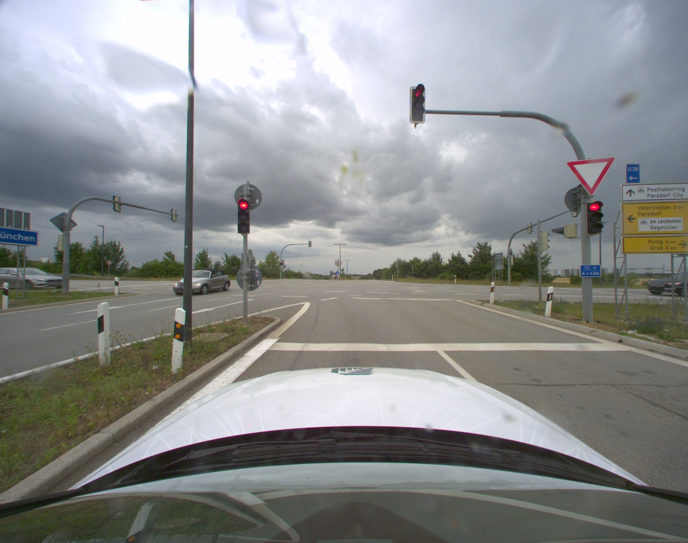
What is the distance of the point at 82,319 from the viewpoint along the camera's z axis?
8.25 metres

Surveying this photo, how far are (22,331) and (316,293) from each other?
1152 centimetres

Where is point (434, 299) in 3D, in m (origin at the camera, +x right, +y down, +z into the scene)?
(4.55, 1.54, 13.62)

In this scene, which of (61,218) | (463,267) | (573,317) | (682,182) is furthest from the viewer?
(463,267)

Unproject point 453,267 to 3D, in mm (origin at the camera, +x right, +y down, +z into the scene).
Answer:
(17769, -435, 43809)

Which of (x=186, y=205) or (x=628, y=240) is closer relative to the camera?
(x=186, y=205)

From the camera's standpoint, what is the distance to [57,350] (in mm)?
5008

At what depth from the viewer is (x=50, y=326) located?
7194mm

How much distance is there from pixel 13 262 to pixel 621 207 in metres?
70.8

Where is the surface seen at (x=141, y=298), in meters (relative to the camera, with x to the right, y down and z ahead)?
(-10.69, 1.48, 13.29)

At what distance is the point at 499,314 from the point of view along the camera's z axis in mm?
8966

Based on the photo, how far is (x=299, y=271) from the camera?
219 ft

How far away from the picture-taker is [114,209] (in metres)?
17.2

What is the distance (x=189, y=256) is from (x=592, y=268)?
33.8 ft

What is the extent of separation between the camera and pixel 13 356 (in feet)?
15.4

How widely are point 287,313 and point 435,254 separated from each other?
4247 centimetres

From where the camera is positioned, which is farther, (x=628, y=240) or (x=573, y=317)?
(x=628, y=240)

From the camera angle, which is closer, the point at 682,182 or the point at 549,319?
the point at 549,319

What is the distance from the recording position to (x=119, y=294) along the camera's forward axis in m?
14.9

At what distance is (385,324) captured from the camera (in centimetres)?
740

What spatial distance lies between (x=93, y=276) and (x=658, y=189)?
4934 centimetres

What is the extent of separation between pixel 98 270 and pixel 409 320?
50.1 meters

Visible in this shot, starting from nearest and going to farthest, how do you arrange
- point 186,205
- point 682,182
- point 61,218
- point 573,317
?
point 186,205
point 573,317
point 682,182
point 61,218
